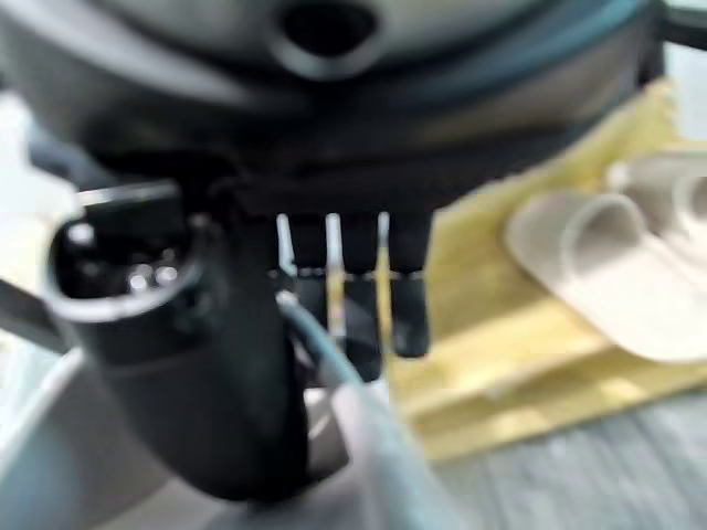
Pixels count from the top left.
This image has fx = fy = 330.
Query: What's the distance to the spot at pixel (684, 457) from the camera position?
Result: 34.4 cm
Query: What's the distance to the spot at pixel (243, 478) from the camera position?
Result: 7.2 cm
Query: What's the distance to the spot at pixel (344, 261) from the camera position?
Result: 12.7 cm
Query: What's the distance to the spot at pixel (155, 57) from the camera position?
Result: 4.0 cm
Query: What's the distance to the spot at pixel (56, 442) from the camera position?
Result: 7.8 cm
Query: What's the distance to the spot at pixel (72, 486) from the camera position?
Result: 7.9 cm
